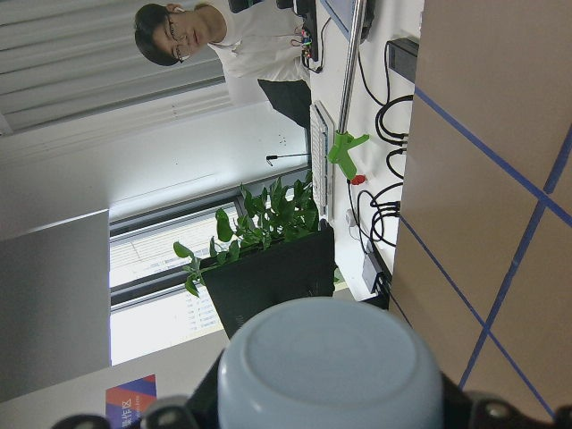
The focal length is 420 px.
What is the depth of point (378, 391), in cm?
10.3
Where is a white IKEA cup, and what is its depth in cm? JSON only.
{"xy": [313, 362], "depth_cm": 11.2}
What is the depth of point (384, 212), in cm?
89.0
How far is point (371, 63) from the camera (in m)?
0.830
